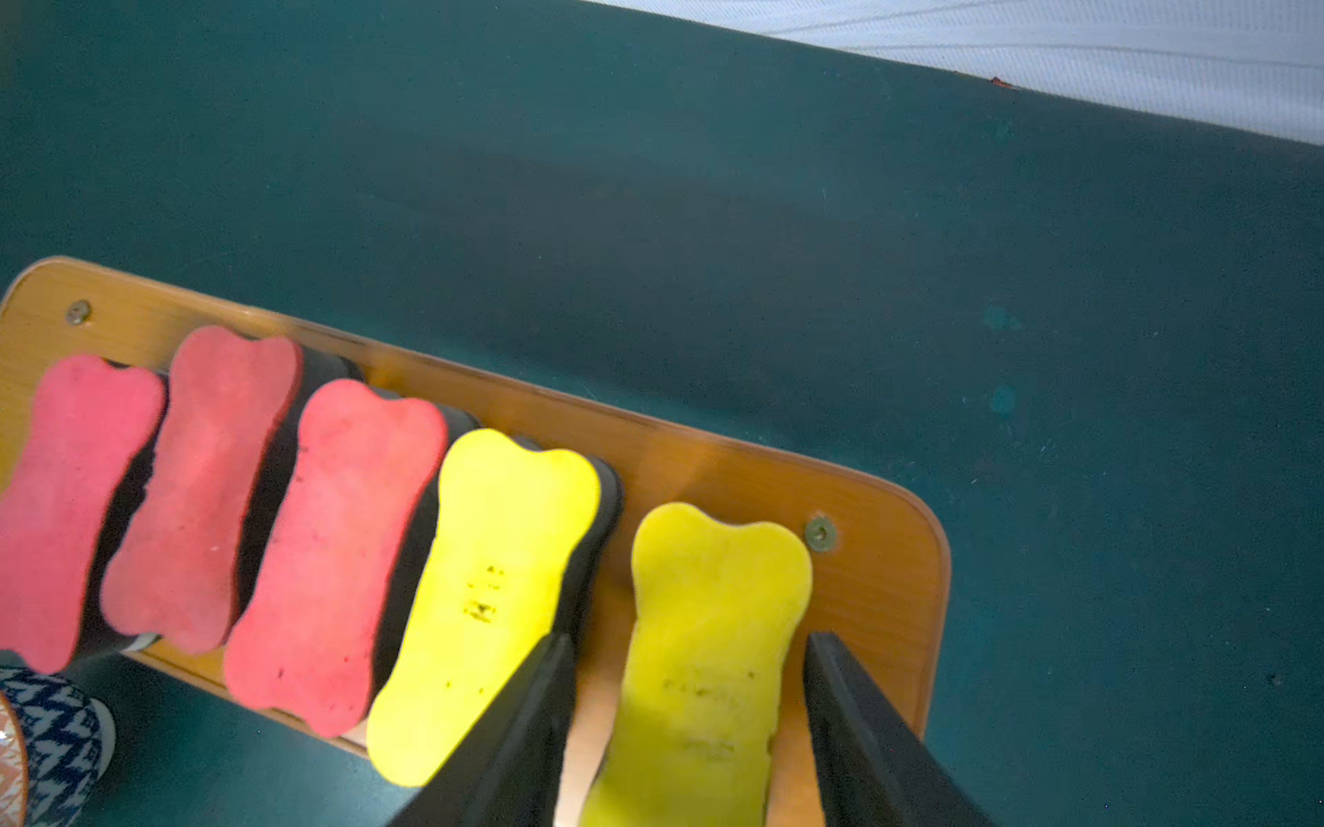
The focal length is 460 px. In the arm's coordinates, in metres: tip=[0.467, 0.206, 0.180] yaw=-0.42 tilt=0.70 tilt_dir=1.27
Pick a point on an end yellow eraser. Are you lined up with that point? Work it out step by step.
End yellow eraser: pixel (716, 629)
Where the gripper would land, going straight down: (695, 674)
Error right in the image: about 0.005 m
Error up in the image: about 0.009 m
Image right, in the arm's axes = (cos(yaw), sin(yaw)) = (cos(-0.42), sin(-0.42)) = (0.913, -0.408)
Image up, in the arm's axes = (-sin(yaw), cos(yaw)) = (0.408, 0.913)
Move = error right * image right + error up * image up = 0.005 * (0.913, -0.408) + 0.009 * (0.408, 0.913) = (0.008, 0.006) m
Goal = tip + move = (0.467, 0.206) + (0.008, 0.006) = (0.475, 0.212) m
Distance to move = sqrt(0.008^2 + 0.006^2) = 0.010 m
Lined up (within 0.02 m)? 0.010 < 0.02, so yes
